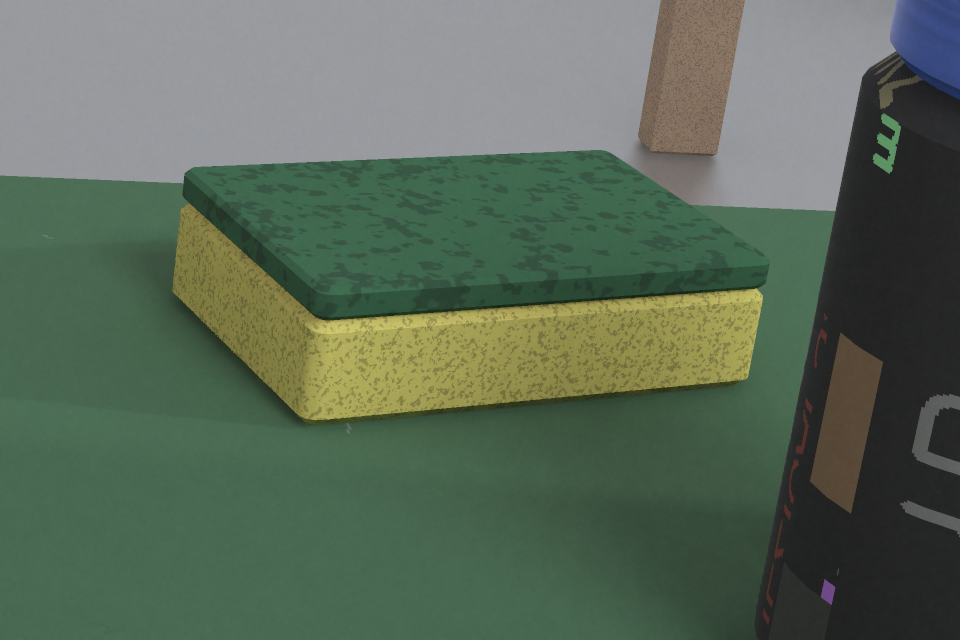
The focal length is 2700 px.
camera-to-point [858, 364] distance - 36.6 centimetres.
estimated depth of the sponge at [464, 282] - 46.0 centimetres.
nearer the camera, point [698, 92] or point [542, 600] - Point [542, 600].
